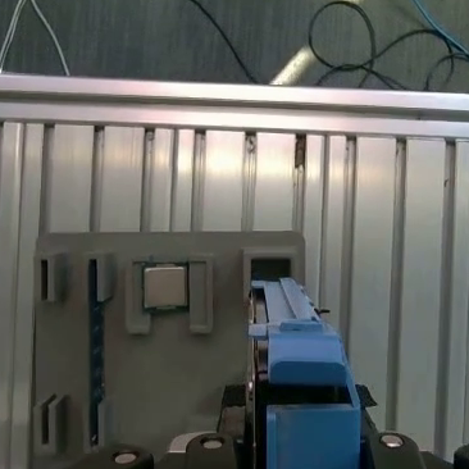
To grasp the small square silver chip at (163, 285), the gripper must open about 3 centimeters.
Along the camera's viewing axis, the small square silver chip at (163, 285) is 38 centimeters out.
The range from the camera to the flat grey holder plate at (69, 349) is 39 centimeters.
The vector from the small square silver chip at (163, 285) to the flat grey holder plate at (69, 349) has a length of 9 centimeters.
